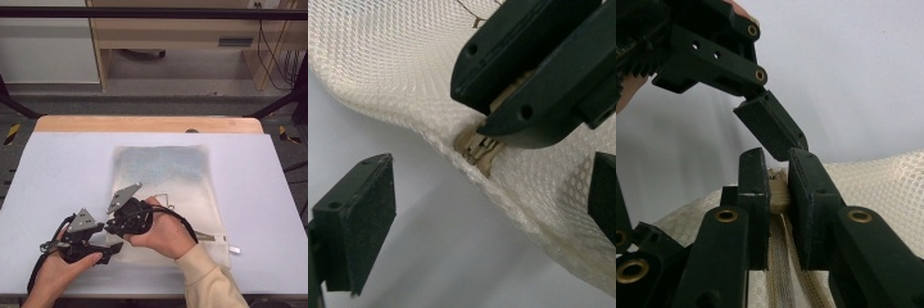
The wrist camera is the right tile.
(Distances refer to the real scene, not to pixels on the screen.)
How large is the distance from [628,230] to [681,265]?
41mm

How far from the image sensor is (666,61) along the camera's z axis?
11.6 centimetres

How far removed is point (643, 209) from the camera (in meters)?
0.168

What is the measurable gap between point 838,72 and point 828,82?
0.53 inches

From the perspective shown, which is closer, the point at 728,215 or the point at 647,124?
the point at 728,215

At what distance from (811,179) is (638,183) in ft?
0.446

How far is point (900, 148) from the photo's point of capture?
0.626 feet

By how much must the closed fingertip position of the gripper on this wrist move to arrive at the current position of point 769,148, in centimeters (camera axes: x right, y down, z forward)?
(-0.2, -1.0, 3.8)

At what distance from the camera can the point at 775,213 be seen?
0.302ft

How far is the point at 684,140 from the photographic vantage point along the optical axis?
0.189m

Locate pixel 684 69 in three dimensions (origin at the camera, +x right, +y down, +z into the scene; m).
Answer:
(-0.038, -0.038, 0.122)

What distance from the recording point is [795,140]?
139mm

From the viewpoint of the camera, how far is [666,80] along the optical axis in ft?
0.427

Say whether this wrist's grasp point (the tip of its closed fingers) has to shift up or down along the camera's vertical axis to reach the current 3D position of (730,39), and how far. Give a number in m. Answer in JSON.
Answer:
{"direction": "up", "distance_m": 0.061}

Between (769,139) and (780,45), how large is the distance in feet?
0.385

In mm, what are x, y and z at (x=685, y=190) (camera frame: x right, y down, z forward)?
(-53, 23, 174)

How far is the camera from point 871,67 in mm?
221

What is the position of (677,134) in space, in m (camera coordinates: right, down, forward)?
(-0.065, -0.014, 0.191)

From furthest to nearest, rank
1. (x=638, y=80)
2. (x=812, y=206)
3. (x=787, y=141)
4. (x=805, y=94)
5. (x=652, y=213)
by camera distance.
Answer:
(x=805, y=94) > (x=652, y=213) > (x=787, y=141) > (x=638, y=80) > (x=812, y=206)

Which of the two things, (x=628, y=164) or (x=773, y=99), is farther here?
(x=628, y=164)

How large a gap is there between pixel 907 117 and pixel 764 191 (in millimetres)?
165

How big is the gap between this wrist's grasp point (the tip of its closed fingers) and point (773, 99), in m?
0.039

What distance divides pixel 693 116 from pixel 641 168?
2.03 inches

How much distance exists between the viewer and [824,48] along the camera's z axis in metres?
0.230

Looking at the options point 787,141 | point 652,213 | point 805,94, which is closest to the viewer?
point 787,141

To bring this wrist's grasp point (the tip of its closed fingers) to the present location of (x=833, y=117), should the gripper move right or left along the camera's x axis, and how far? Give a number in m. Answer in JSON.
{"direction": "right", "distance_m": 0.043}

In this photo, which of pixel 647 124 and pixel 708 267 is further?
pixel 647 124
